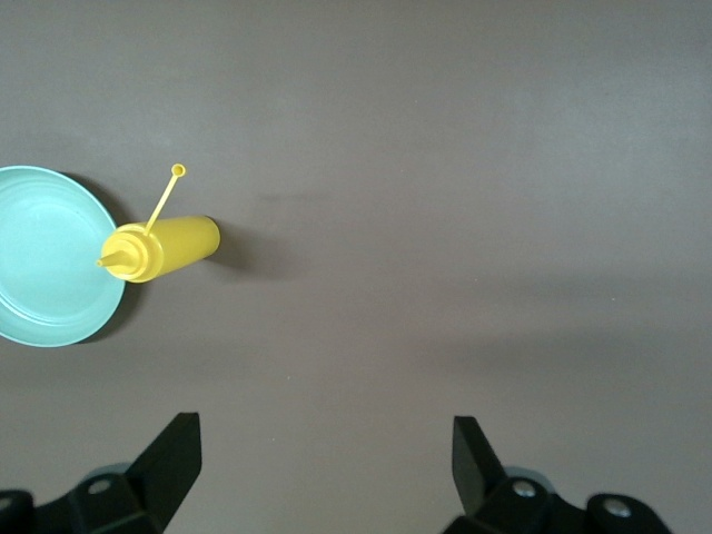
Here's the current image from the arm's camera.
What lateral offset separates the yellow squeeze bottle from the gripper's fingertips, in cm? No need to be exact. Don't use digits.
Sixteen centimetres left.

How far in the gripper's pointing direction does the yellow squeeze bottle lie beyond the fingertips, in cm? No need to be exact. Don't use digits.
Eighteen centimetres.

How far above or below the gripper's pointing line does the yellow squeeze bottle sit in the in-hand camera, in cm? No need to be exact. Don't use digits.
Five centimetres up.

